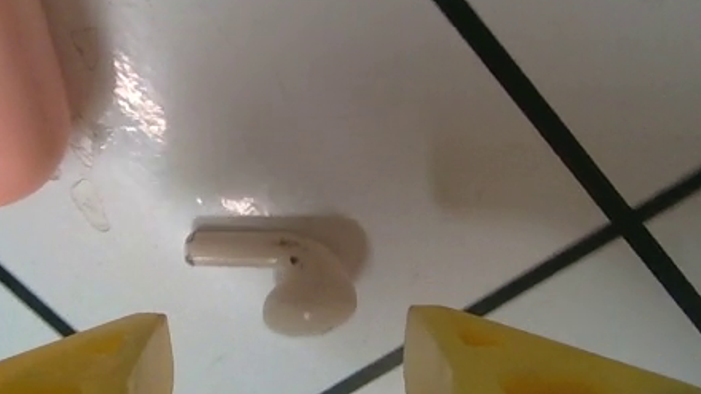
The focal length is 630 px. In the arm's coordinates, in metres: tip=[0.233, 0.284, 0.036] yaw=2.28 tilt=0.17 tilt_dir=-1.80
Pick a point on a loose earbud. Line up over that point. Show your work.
Loose earbud: pixel (289, 268)
Spot straight below the gripper: (294, 275)
Offset right in the picture ≈ -0.001 m
Offset up in the picture ≈ 0.001 m
Picture right, in the arm's axes = (cos(yaw), sin(yaw)) = (cos(2.28), sin(2.28)) = (-0.651, 0.759)
Picture up, in the arm's axes = (-sin(yaw), cos(yaw)) = (-0.759, -0.651)
Move = offset right · picture right + offset up · picture up = -0.001 · (-0.651, 0.759) + 0.001 · (-0.759, -0.651) = (0.000, -0.001) m
Target = tip + move = (0.233, 0.284) + (0.000, -0.001) = (0.233, 0.283) m
Distance to move = √(0.000² + (-0.001)²) = 0.001 m
Lined up to begin with (within 0.02 m)? 0.001 < 0.02, so yes
